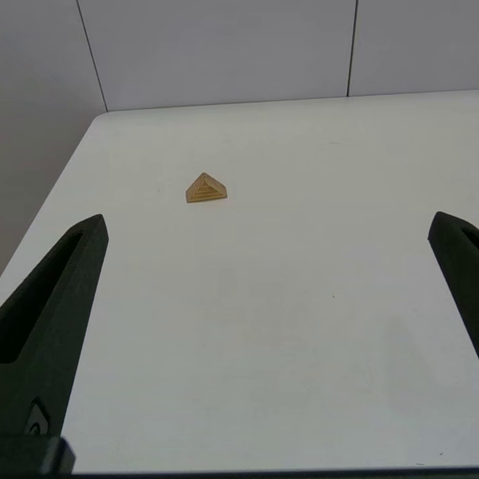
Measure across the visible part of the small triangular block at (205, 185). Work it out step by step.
True size ≈ 4.2 cm
Edge pixels: (187, 188), (222, 184)
Size in pixels = √((222 − 187)² + (188 − 184)²) = 35 px
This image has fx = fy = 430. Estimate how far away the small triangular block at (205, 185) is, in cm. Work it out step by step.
Distance = focal length × true size ÷ size in pixels = 430 × 4.2 ÷ 35 = 51.6 cm
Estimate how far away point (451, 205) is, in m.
0.470
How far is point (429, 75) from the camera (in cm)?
68.2
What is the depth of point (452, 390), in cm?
30.7
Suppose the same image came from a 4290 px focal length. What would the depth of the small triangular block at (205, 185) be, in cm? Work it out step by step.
Distance = focal length × true size ÷ size in pixels = 4290 × 4.2 ÷ 35 = 514.8 cm
